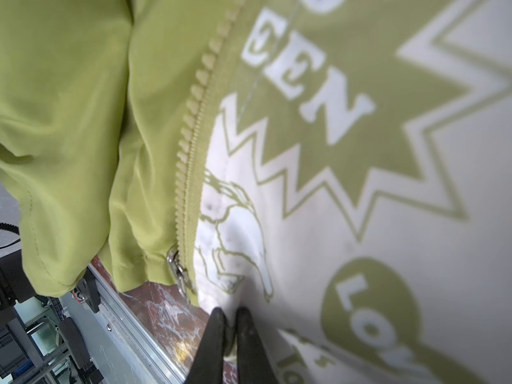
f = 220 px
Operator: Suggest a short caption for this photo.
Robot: A gripper at the zipped edge of a lime-green garment with a bold printed lining.
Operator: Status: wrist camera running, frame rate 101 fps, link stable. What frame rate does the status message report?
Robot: The reported frame rate is 101 fps.
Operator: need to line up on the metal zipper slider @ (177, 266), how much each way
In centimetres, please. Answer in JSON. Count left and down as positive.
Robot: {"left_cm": 2.5, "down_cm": -0.2}
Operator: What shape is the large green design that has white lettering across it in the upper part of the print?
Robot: It is a jagged, spiky starburst.
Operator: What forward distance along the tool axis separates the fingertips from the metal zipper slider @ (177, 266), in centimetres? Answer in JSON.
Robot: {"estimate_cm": 2.6}
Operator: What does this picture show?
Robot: A close-up of a lime-green garment with a zipper and a white-and-green printed lining, with dark gripper tips at the bottom edge and a reddish marbled surface beneath.
